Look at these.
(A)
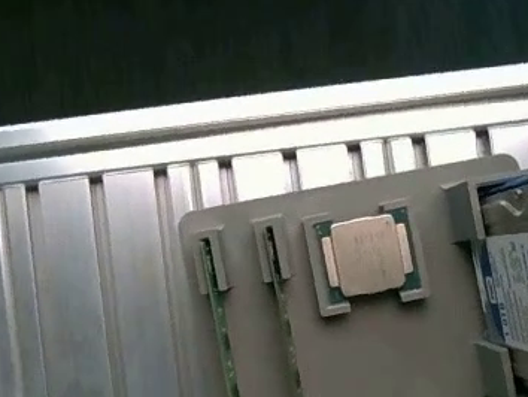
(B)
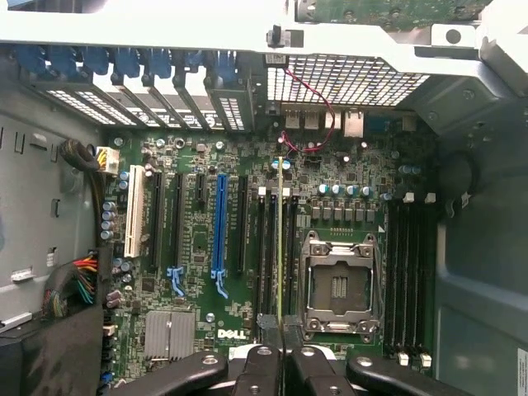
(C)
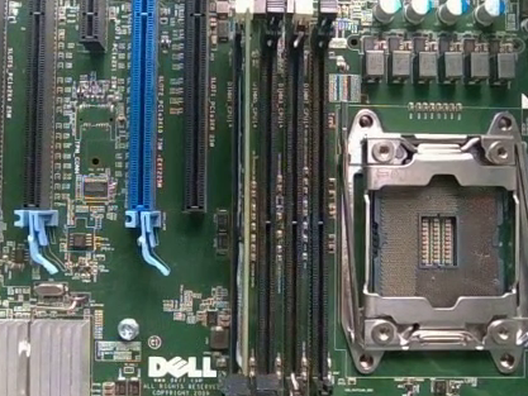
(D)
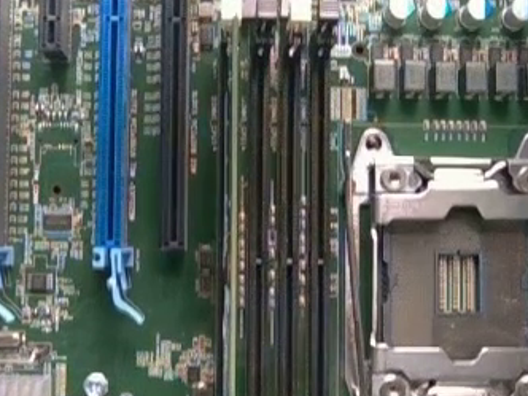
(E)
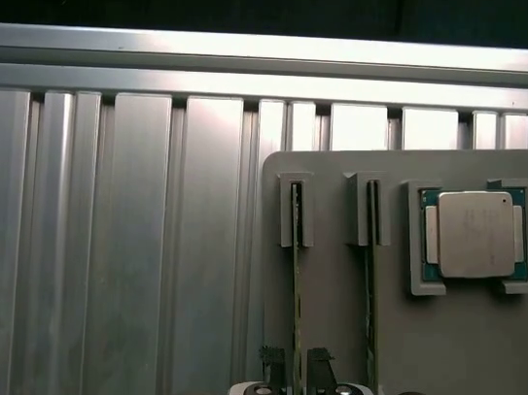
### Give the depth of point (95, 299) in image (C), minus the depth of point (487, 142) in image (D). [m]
-0.03 m.

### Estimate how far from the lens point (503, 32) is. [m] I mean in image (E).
1.11 m.

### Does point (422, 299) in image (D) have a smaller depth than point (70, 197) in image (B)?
Yes.

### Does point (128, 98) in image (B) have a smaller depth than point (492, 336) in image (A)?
Yes.

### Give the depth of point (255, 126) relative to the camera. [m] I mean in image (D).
0.22 m.

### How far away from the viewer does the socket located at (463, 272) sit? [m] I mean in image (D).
0.22 m.

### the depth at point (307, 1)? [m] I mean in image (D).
0.20 m.

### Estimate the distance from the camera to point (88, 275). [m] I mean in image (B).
0.28 m.

